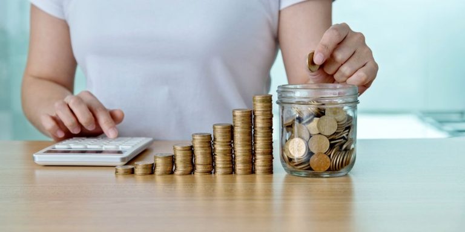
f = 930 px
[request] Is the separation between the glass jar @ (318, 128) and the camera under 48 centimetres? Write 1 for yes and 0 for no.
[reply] 0
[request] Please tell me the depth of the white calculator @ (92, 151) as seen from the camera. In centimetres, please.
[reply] 101.4 centimetres
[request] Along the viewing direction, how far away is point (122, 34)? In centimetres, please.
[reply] 124.5 centimetres
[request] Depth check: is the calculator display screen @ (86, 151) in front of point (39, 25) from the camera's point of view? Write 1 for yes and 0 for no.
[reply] 1
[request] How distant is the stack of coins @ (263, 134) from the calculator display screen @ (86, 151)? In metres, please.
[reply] 0.205 metres
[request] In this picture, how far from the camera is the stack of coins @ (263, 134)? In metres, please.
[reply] 0.935 metres
